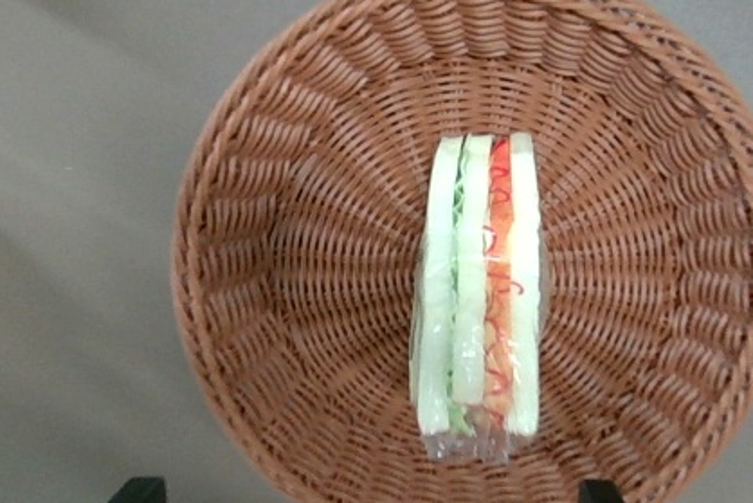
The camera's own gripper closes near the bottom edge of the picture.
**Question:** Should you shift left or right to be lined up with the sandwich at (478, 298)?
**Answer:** right

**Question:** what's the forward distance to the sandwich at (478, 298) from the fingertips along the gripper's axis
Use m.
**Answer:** about 0.132 m

